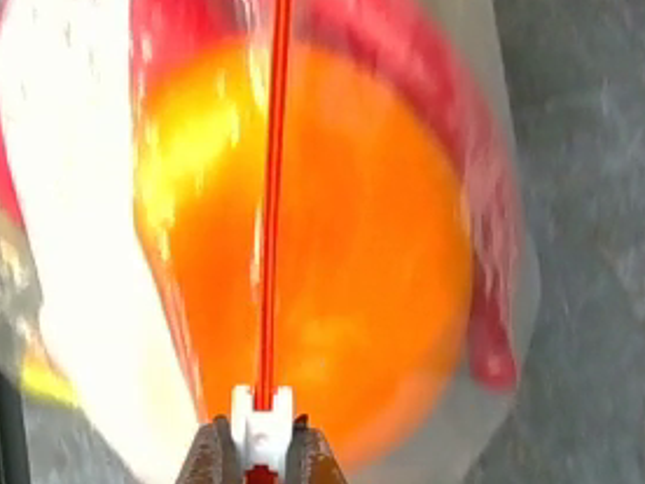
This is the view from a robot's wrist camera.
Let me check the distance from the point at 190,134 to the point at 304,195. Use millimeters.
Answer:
About 23mm, straight-line.
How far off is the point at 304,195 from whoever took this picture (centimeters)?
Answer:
16.5cm.
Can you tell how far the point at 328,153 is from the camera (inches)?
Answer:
Approximately 6.6in.
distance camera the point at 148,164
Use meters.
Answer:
The point at 148,164 sits about 0.161m away.
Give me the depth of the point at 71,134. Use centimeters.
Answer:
About 17.0cm from the camera.
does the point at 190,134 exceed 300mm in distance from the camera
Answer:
No.
